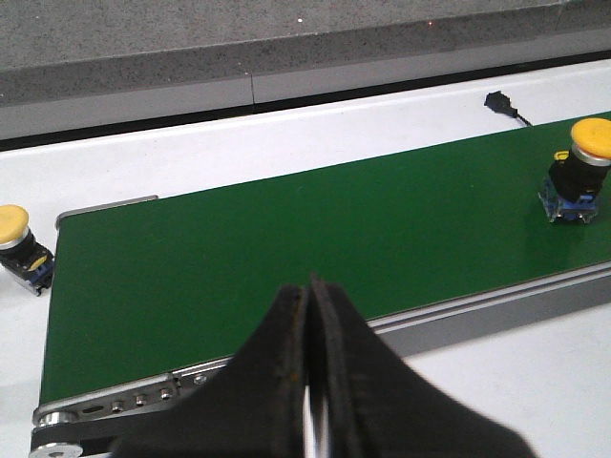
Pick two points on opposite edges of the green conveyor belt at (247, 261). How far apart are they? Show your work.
True span ≈ 37.0 cm
Edge pixels: (51, 311), (537, 188)
Span in pixels = sqrt((537 - 51)^2 + (311 - 188)^2) = 501 px
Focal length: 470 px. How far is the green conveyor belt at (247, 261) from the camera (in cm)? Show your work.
Distance = focal length * true span / span in pixels = 470 * 37.0 / 501 = 34.7 cm
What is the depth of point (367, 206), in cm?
37.1
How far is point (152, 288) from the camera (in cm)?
32.3
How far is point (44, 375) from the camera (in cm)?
28.3
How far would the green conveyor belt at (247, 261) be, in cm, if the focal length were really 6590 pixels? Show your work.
Distance = focal length * true span / span in pixels = 6590 * 37.0 / 501 = 486.7 cm
